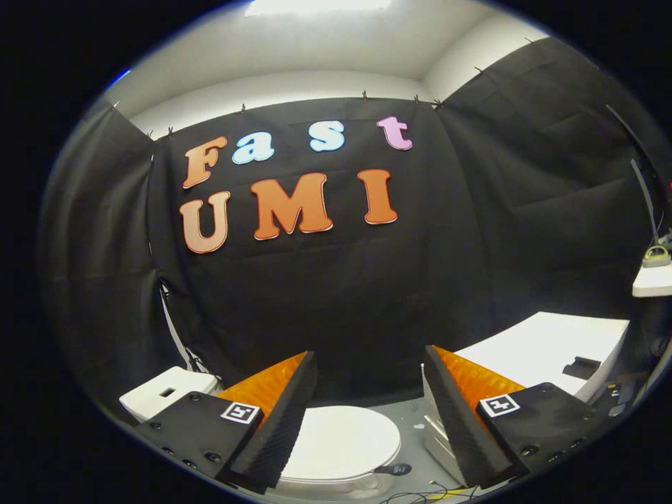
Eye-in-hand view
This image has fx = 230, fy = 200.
From the camera's viewpoint, the farther of the white cabinet at column 544, row 346 and the point at column 365, row 206 is the point at column 365, row 206.
The 3D distance between the point at column 450, row 316 and the white cabinet at column 544, row 346 comes to 29.7 in.
The distance from the camera to the point at column 450, row 316 is 43.3 in.
Along the camera's viewing axis, the point at column 418, row 341 is 43.6 in out.
Measured point to point, the point at column 188, row 325 and the point at column 418, row 341 are 54.2 in apart.
